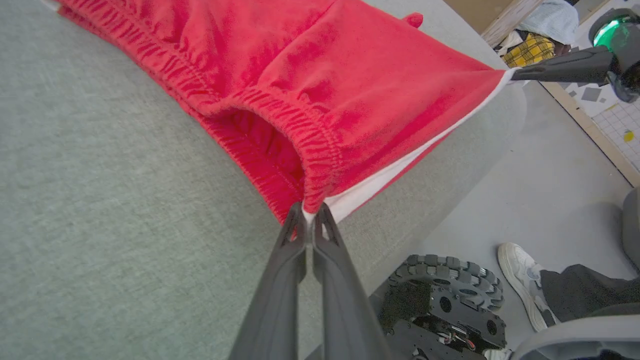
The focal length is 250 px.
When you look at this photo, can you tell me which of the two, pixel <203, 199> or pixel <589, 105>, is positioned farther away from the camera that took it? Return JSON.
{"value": "pixel <589, 105>"}
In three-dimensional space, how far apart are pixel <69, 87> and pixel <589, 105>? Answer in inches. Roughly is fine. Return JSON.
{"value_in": 88}
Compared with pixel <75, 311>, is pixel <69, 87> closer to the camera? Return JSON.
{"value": false}
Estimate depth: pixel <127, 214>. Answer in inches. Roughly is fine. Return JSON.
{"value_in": 5}
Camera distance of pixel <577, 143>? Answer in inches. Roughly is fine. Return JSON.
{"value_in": 57}
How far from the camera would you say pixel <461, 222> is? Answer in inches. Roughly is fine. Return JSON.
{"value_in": 29}
